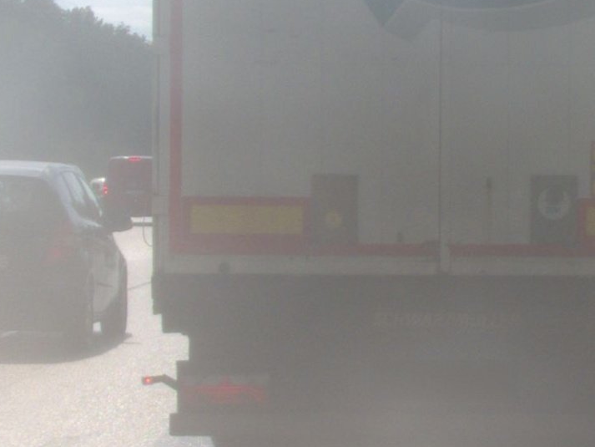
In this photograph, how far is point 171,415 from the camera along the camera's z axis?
12.3 m

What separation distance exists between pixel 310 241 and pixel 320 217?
0.37ft

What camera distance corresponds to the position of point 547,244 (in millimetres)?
12423

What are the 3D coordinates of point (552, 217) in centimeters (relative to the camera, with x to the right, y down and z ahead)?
(111, -2, 1243)

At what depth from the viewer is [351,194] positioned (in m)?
12.4

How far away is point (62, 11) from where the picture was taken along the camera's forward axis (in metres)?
12.1

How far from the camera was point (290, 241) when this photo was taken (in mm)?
12206

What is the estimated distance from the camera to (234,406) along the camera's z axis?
12398 millimetres

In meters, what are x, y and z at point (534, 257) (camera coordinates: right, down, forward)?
(1.01, 0.15, 12.18)

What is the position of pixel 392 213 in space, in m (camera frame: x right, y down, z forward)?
(0.41, -0.04, 12.45)

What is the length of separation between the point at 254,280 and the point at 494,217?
1078 mm

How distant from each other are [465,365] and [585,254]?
2923 mm

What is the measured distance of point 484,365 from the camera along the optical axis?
15148 mm

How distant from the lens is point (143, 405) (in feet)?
40.1

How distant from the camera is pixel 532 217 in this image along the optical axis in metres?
12.5
